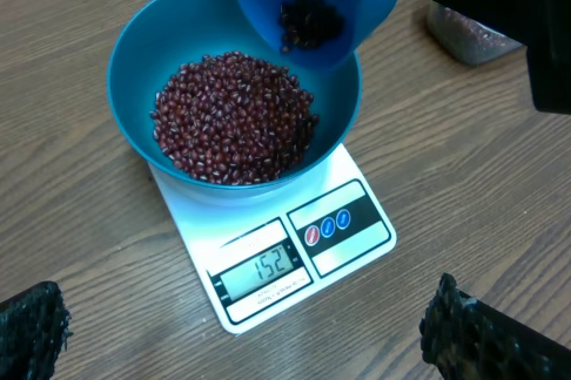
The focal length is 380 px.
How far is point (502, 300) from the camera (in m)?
0.297
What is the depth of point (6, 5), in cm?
39.5
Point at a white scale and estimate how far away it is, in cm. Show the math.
Position in the image: (279, 241)
Opposite edges: (190, 252), (360, 172)
Size in pixels = sqrt((360 - 190)**2 + (252 - 172)**2) = 188 px
Real size ~ 14.9 cm
Depth = focal length * real size / size in pixels = 380 * 14.9 / 188 = 30.1 cm
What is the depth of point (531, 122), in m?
0.363
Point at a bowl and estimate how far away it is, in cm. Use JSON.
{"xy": [189, 24], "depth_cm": 29.7}
